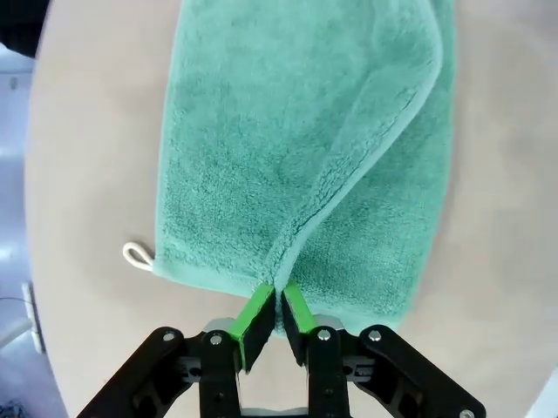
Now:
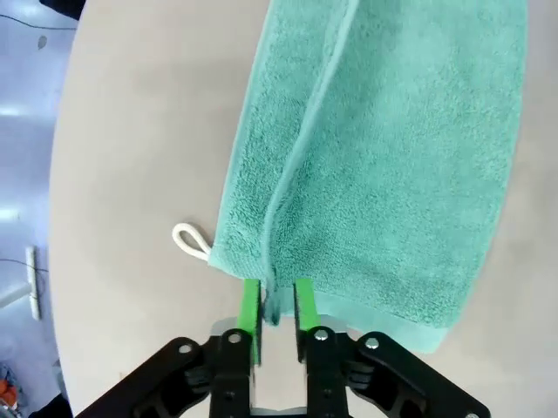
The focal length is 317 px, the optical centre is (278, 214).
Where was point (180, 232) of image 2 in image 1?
[129, 250]
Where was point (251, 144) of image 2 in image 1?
[171, 170]
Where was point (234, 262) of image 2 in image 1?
[173, 270]
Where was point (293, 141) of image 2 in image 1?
[203, 163]
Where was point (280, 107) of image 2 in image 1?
[189, 136]
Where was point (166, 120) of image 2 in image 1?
[106, 159]
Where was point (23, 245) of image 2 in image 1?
[19, 281]
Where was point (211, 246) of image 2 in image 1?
[153, 258]
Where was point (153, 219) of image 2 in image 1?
[107, 242]
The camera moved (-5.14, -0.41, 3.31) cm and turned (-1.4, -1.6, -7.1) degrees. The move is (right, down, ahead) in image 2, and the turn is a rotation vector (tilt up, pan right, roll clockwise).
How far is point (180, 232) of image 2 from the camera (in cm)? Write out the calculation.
In image 1: (129, 250)
Lens distortion: too large to triangulate
Depth ≈ 21.5 cm
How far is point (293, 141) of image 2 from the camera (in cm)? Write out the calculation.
In image 1: (203, 163)
Lens distortion: small
With the camera's turn undone = (203, 163) rotated by (1.4, 1.6, 7.1) degrees = (219, 147)
Parallax in x = 219 − 293 = -74 px
Pixels from centre = 219 − 278 = -59 px
Depth = (focal length × move right − pixels from centre × move ahead) ÷ parallax = (317 × (-5.14) − (-59) × 3.31) ÷ (-74) = (-1629.38 − (-195.29)) ÷ (-74) = -1434.09 ÷ (-74) = 19.4 cm
